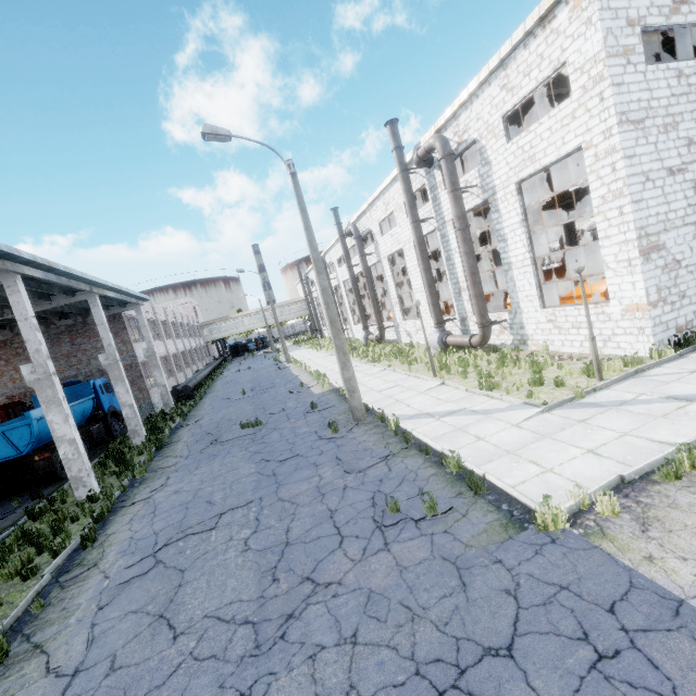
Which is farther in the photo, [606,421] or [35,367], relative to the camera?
[35,367]

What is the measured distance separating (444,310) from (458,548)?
74.2 ft

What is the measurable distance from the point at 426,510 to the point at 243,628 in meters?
3.36

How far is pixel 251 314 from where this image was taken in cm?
6291

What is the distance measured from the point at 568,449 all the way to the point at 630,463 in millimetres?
1063

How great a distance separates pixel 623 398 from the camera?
8.61 metres

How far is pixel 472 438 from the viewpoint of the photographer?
8648mm

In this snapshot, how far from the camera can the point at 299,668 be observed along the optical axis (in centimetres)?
411

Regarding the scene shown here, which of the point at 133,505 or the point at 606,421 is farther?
the point at 133,505

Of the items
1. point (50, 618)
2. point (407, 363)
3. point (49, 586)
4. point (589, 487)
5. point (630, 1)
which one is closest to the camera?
point (589, 487)

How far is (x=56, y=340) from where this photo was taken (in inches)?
909

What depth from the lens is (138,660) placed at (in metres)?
4.82

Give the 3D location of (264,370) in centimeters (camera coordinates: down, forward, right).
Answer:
(226, 3522, -842)

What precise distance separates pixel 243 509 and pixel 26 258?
10.4 m

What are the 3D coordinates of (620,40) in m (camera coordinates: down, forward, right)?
(-8.65, 9.80, 7.67)

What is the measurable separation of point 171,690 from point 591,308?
14.4m

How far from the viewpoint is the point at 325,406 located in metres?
15.2

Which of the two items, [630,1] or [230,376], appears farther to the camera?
[230,376]

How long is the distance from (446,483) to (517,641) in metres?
3.32

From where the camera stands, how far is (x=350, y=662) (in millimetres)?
4012

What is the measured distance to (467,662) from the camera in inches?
145

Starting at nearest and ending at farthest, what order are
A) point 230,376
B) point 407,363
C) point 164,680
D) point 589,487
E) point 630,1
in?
point 164,680, point 589,487, point 630,1, point 407,363, point 230,376

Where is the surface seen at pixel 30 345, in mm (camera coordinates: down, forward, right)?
(-89, 11336, -10326)
